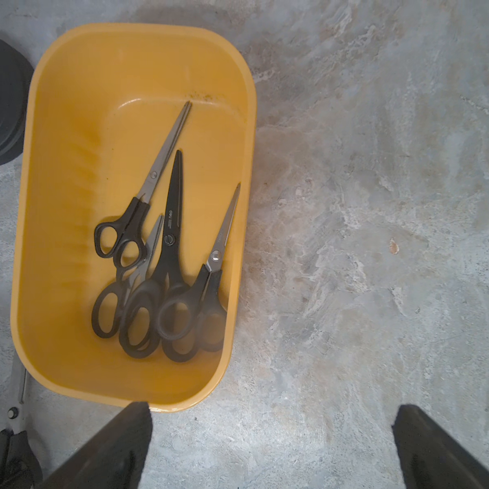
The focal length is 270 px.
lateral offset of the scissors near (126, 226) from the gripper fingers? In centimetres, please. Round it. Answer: 14 cm to the left
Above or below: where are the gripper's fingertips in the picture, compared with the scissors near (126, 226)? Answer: below
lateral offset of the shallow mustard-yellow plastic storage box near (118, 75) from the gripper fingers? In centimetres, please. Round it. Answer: 13 cm to the left
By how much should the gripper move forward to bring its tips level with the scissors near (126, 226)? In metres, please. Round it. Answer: ~0.18 m
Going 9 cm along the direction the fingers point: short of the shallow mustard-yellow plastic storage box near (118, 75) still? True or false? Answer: true
